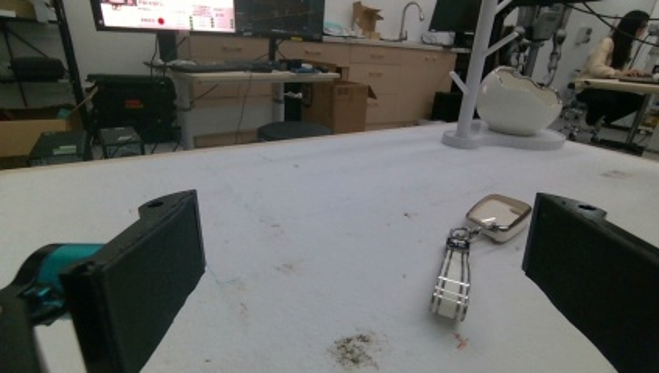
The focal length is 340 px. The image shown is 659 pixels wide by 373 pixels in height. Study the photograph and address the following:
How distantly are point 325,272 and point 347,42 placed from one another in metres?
2.65

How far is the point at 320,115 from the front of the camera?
245.2 cm

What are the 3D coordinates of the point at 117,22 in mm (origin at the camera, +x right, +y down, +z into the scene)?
(-881, -682, 1387)

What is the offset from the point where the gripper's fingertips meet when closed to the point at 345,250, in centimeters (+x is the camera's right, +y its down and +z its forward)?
(0.2, 3.9, 12.9)

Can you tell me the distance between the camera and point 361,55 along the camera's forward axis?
270.2 cm

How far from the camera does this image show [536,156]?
0.52 meters

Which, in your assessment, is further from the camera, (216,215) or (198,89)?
(198,89)

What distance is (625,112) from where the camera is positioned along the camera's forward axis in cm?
256.1

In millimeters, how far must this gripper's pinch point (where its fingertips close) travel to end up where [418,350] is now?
96

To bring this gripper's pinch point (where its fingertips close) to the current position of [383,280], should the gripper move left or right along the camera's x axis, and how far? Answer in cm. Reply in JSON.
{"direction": "right", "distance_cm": 2.4}

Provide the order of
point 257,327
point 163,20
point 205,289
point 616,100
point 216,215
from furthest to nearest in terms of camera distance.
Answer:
point 616,100, point 163,20, point 216,215, point 205,289, point 257,327

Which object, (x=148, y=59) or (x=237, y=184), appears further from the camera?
(x=148, y=59)

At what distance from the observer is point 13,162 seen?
1362 mm

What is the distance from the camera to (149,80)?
2.23 m

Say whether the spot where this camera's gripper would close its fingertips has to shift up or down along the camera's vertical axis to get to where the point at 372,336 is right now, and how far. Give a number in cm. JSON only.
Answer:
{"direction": "down", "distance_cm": 6.9}

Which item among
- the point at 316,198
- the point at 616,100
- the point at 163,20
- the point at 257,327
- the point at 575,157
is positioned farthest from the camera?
the point at 616,100

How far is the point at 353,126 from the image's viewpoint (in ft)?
8.23

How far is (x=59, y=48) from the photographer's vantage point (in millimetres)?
2420

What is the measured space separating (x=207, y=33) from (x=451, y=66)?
242.3cm

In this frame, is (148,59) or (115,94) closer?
(115,94)

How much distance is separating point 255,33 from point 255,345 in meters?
1.87

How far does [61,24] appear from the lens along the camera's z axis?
2054 mm

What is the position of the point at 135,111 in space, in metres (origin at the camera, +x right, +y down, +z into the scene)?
(-1.324, -0.517, 2.292)

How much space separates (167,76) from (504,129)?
7.497 ft

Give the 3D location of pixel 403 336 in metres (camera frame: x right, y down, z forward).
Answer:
(0.038, 0.077, 0.173)

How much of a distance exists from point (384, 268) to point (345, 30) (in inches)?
112.51

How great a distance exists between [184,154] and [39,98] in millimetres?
2839
